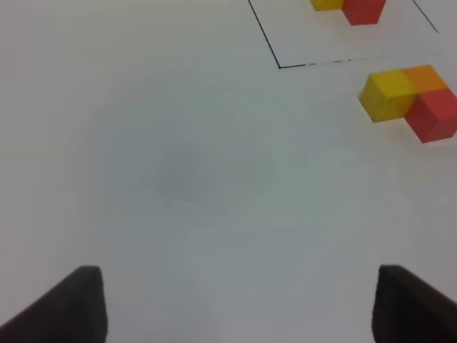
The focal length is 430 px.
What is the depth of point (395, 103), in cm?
46.9
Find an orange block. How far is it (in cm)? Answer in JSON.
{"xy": [423, 76], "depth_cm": 47.7}
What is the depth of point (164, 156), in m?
0.45
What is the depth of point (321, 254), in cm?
38.7
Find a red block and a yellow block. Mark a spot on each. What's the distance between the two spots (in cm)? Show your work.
Red block: pixel (430, 117), depth ~ 45.2 cm
Yellow block: pixel (388, 96), depth ~ 46.0 cm
Difference across the image ~ 4.7 cm
Depth difference = 46.0 - 45.2 = 0.8 cm
Distance = sqrt(difference across the image**2 + depth difference**2) = sqrt(4.7**2 + 0.8**2) = 4.8 cm
